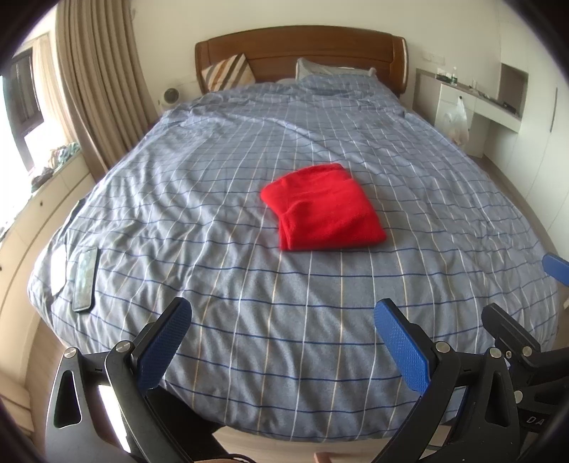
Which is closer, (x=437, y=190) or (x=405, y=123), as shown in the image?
(x=437, y=190)

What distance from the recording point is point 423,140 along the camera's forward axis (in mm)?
678

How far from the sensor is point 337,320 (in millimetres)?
276

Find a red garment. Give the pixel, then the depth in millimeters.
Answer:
(322,208), 376 millimeters

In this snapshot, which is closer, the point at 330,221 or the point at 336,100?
the point at 330,221

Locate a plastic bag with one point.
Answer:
(456,118)

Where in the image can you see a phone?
(84, 274)

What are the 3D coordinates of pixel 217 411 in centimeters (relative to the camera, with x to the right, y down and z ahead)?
(-9.2, 24.7, 22.8)

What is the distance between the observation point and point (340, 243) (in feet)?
1.119

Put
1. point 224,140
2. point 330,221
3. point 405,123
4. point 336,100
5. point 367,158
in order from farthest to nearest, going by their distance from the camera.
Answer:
point 336,100
point 405,123
point 224,140
point 367,158
point 330,221

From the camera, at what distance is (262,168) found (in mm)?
553

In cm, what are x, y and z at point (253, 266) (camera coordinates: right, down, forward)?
(-4.5, 4.7, 34.6)

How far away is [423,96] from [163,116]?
2063mm

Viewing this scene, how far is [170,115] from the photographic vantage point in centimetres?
99.8

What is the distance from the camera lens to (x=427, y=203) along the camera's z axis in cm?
43.2

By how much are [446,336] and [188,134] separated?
3.556 feet

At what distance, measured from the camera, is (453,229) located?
1.200ft

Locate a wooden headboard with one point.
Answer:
(301, 45)

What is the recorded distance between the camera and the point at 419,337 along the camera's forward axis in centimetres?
7.1

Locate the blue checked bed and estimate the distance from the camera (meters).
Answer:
(249,285), 0.324 meters

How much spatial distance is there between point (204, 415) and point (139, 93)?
8.610 ft

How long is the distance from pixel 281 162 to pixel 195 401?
0.568 metres
